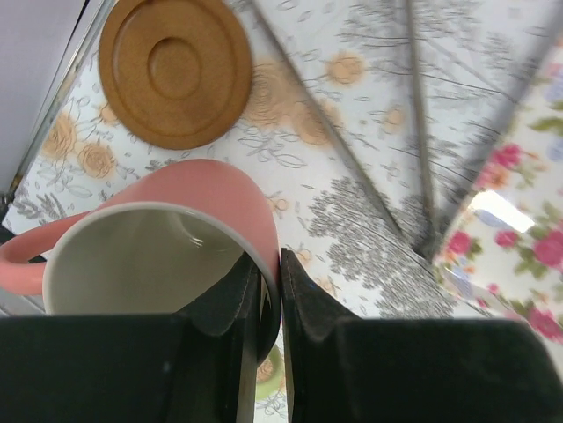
distance camera to the spot at [365, 219]:
0.247 m
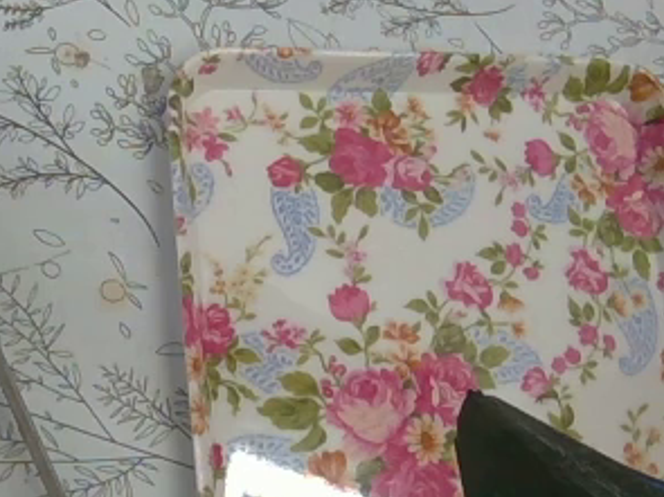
distance camera to the spot at [57, 277]:
0.295 m
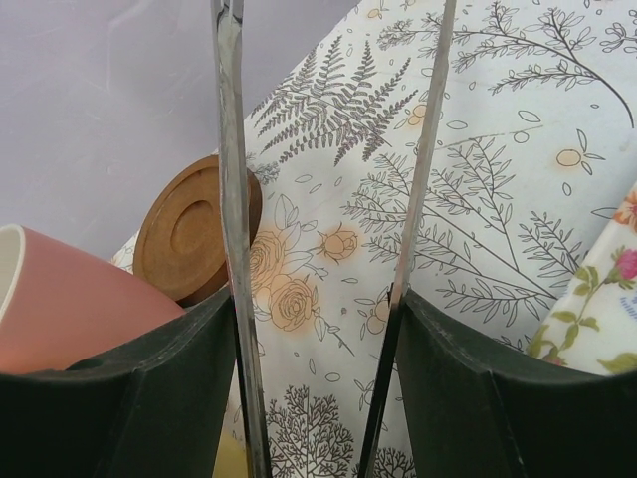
distance camera to the spot at [100, 153]:
0.320 m
